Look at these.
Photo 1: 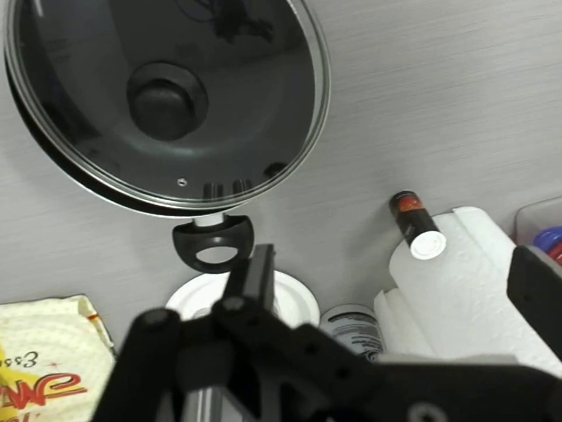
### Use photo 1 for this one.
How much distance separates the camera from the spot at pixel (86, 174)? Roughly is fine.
41 cm

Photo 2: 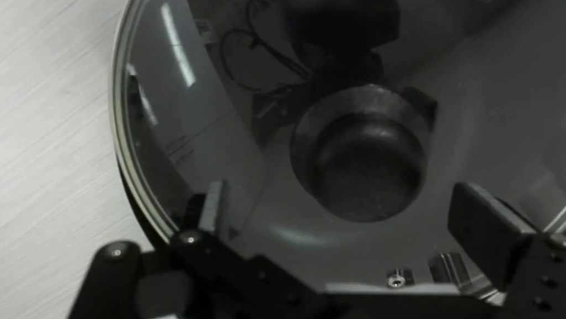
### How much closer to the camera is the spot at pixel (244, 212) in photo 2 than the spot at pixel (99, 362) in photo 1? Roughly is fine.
33 cm

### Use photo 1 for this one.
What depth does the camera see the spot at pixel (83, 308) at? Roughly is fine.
61 cm

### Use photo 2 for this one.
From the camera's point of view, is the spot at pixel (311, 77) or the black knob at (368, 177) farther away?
The spot at pixel (311, 77)

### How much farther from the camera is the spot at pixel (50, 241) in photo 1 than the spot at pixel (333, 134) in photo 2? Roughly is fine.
40 cm

